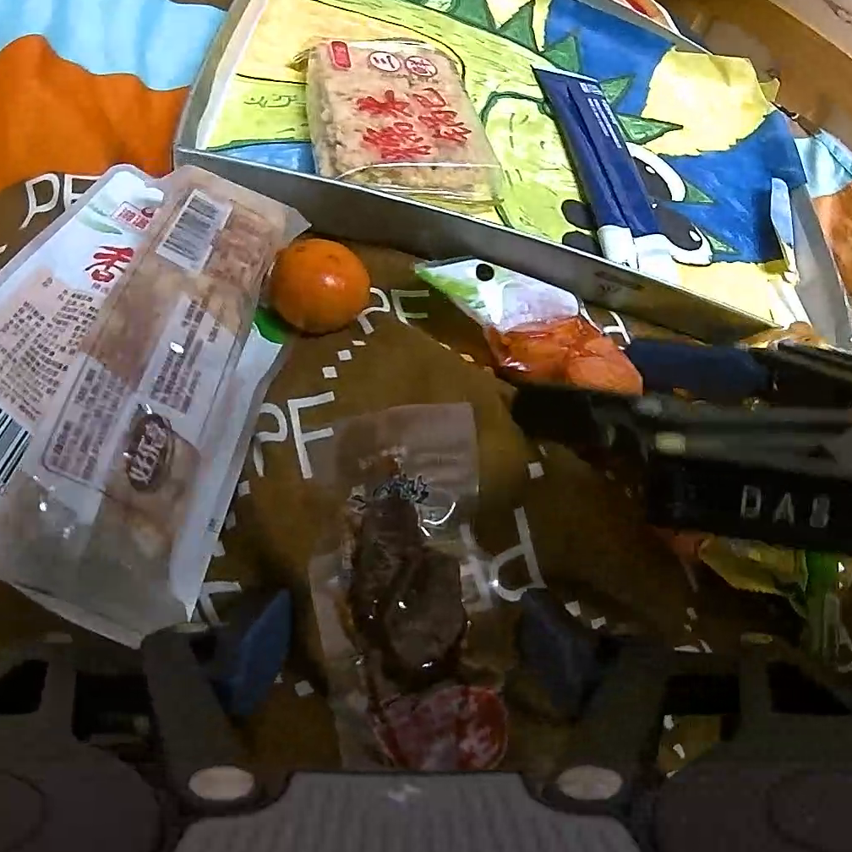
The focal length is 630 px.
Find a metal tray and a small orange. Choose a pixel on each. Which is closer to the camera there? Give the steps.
Metal tray: at (347, 212), depth ≈ 21.9 cm
Small orange: at (319, 281), depth ≈ 19.9 cm
Comparison: 19.9 < 21.9
Answer: small orange
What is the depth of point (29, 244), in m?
0.163
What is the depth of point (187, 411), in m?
0.139
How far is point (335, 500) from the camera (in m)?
0.172
